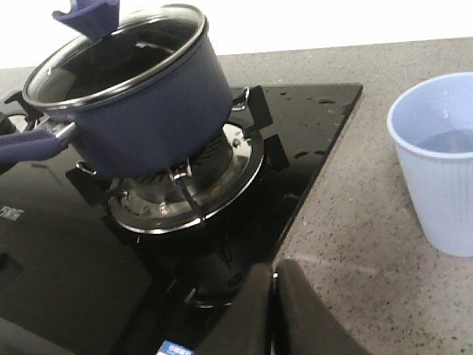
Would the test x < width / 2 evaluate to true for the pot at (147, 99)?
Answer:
Yes.
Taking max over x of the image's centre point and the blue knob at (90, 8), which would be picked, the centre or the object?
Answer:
The centre.
